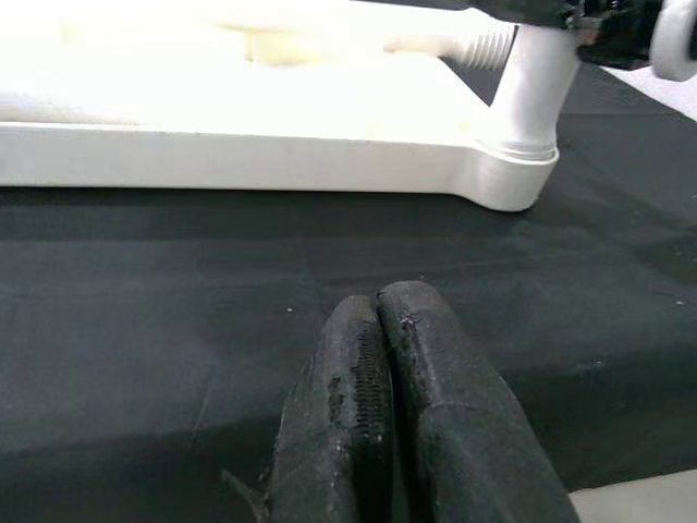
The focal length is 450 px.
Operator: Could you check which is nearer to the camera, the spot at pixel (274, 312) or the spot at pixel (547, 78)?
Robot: The spot at pixel (274, 312).
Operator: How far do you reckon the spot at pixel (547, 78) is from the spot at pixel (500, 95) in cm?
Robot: Roughly 3.0 cm.
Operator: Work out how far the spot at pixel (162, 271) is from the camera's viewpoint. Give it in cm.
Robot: Roughly 22.7 cm.
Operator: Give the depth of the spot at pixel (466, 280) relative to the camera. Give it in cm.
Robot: Roughly 25.3 cm.
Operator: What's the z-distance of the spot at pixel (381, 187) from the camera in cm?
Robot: Roughly 29.6 cm.
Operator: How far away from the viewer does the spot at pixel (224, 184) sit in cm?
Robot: Roughly 27.3 cm.
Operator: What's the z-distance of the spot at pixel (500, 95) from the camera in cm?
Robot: Roughly 28.4 cm.
